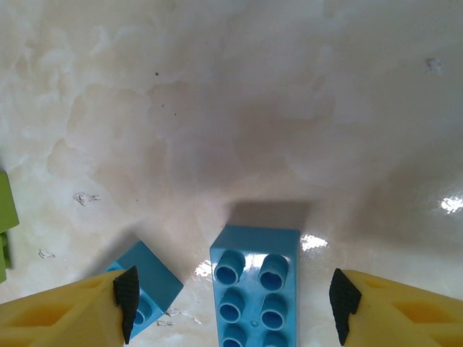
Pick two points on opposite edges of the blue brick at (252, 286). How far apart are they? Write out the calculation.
Physical size: about 3.1 cm
Edges: (213, 286), (297, 286)
Size in the image = 297 - 213 = 84 px
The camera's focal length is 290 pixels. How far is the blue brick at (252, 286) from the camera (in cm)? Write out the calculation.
Depth = focal length * physical size / size in the image = 290 * 3.1 / 84 = 10.7 cm
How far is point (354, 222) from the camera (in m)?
0.106
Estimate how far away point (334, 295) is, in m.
0.091
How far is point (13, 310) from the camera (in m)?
0.065
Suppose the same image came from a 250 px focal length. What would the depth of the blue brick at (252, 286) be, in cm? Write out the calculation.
Depth = focal length * physical size / size in the image = 250 * 3.1 / 84 = 9.2 cm
